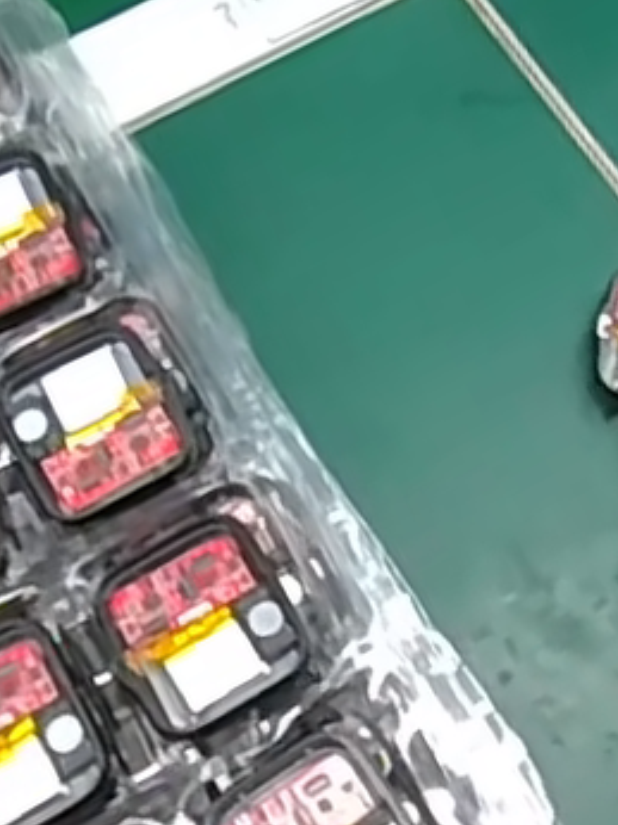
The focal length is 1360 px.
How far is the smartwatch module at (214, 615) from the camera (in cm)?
29.3
